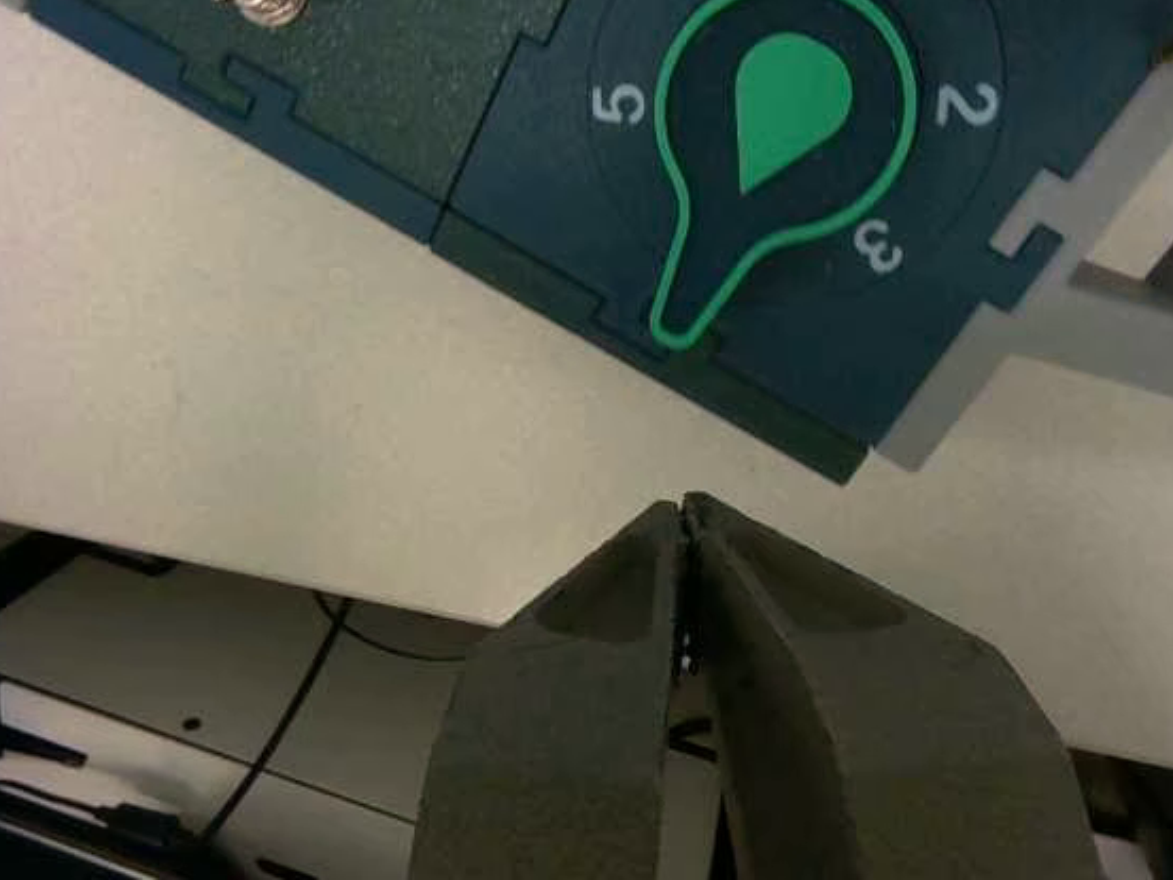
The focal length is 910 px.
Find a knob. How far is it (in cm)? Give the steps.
Pixel: (770, 115)
Endpoints: (658, 157), (907, 162)
Apparent size = sqrt((907 - 658)^2 + (162 - 157)^2) = 249 px
Actual size: about 4.0 cm
Depth = focal length * actual size / apparent size = 910 * 4.0 / 249 = 14.6 cm
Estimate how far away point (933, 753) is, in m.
0.07
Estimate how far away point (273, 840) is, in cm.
50.9
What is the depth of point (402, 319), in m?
0.29
